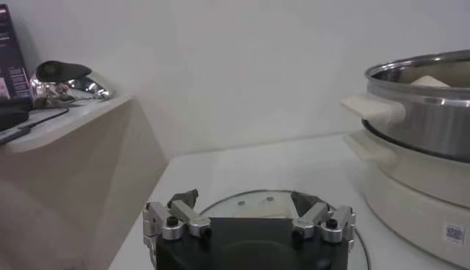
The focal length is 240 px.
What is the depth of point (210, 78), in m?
0.632
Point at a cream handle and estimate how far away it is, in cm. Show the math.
Position in the image: (376, 108)
Edge pixels: (343, 99), (404, 118)
Apparent size = sqrt((404 - 343)**2 + (118 - 99)**2) = 64 px
Real size ~ 8.0 cm
Depth = focal length * real size / apparent size = 240 * 8.0 / 64 = 30.0 cm
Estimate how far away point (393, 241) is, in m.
0.336
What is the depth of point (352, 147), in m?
0.343
